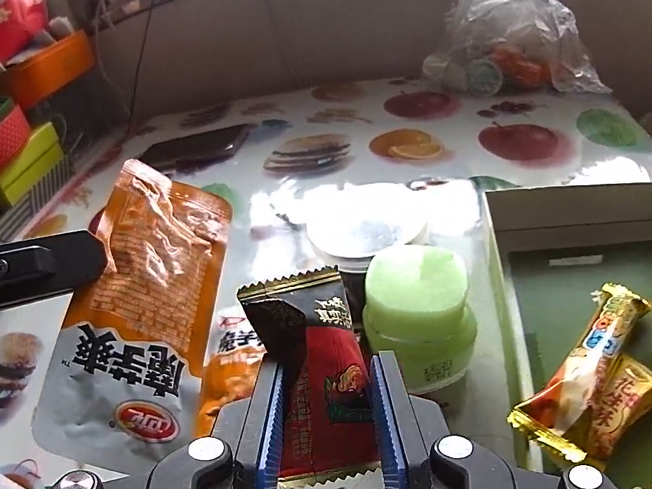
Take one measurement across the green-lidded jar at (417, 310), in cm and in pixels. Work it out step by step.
Actual size ≈ 7.5 cm
Edge pixels: (404, 245), (433, 390)
Size in pixels = √((433 − 404)² + (390 − 245)²) = 148 px
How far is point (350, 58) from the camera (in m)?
0.621
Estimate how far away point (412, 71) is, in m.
0.603
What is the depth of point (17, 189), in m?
0.515
